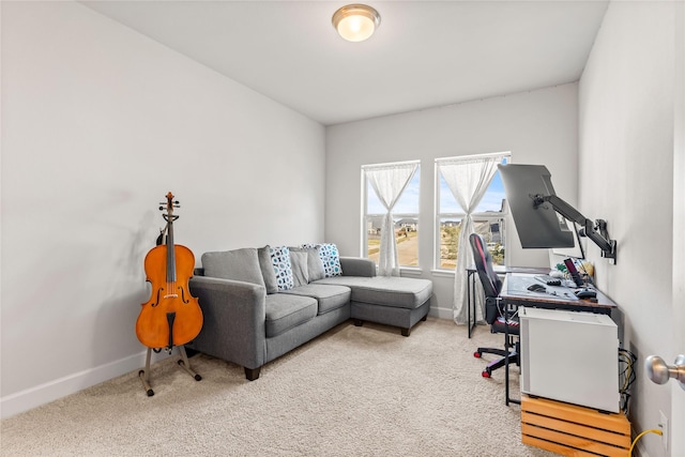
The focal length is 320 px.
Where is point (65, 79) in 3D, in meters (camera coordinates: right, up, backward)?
(-1.89, 1.02, -2.20)

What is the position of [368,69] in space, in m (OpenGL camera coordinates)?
(0.26, 1.56, -3.15)

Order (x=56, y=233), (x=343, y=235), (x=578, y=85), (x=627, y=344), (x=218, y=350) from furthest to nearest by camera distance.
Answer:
1. (x=343, y=235)
2. (x=578, y=85)
3. (x=218, y=350)
4. (x=56, y=233)
5. (x=627, y=344)

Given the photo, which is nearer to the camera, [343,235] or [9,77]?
[9,77]

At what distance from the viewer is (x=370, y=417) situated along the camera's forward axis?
1.96 meters

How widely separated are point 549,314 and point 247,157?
3153 millimetres

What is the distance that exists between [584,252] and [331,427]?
2.60m

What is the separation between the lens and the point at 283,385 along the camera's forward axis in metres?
2.34

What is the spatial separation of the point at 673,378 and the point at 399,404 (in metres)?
1.73

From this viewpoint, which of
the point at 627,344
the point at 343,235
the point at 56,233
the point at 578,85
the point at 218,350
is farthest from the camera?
the point at 343,235

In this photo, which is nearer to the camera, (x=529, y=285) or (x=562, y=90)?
(x=529, y=285)

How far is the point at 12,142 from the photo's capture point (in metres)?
1.98

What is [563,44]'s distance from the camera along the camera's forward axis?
8.96 feet

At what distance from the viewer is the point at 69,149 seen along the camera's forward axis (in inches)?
87.4

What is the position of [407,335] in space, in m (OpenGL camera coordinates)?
(0.68, -1.12, -3.37)

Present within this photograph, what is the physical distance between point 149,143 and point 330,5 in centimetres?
180

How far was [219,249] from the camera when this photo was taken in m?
3.30

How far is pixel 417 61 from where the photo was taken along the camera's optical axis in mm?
3000

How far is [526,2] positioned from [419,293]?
2.58 metres

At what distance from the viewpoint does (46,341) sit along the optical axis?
6.97 feet

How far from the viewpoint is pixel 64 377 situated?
220 centimetres

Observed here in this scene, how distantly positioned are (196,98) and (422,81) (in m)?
2.29

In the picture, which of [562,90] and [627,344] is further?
[562,90]
